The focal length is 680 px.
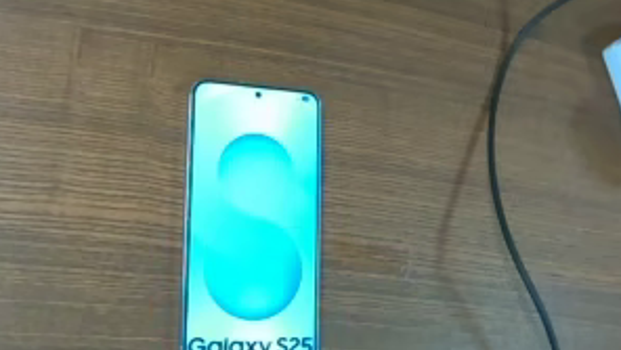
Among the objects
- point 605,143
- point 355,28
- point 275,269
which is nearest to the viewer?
point 275,269

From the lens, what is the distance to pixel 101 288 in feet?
1.048

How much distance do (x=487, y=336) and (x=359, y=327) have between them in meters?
0.082

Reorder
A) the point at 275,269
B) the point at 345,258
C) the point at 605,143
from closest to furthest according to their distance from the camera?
the point at 275,269 → the point at 345,258 → the point at 605,143

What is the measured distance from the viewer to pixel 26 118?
319mm

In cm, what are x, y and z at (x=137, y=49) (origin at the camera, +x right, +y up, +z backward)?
(-8.8, 6.4, -34.5)

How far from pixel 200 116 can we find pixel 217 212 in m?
0.049

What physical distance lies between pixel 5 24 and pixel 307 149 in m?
0.161

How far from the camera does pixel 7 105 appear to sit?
317 mm

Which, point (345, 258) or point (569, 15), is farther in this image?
point (569, 15)

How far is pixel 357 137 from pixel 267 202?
0.069 m

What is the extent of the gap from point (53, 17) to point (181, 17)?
0.064m

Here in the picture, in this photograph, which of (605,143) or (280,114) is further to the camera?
(605,143)

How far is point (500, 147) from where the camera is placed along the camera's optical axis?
0.418 meters

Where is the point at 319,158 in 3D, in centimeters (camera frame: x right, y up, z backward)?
(0.4, 0.9, -36.5)

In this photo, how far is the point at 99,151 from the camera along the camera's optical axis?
1.081 feet

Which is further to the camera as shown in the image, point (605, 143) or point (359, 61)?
point (605, 143)

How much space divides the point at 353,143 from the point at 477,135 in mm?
83

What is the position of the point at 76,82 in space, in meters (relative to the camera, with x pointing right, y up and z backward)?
(-0.115, 0.045, -0.331)

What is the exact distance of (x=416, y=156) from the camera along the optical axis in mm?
395

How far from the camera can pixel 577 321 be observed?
420 millimetres

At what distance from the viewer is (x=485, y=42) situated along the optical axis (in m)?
0.426

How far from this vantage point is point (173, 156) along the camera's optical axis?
1.125 feet
